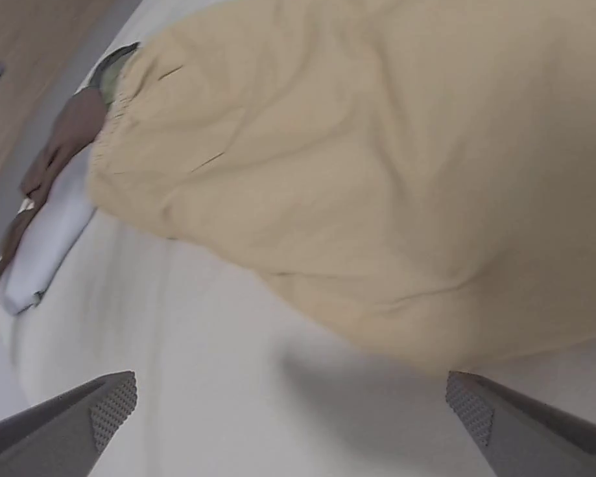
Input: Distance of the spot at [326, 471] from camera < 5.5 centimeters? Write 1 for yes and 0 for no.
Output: 0
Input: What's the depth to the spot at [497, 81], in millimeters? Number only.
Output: 134
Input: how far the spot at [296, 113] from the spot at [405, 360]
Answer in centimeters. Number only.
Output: 14.7
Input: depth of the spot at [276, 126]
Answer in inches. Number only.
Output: 7.9
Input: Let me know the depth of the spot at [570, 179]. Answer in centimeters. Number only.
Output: 10.9
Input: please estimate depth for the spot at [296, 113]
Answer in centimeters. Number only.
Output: 19.4
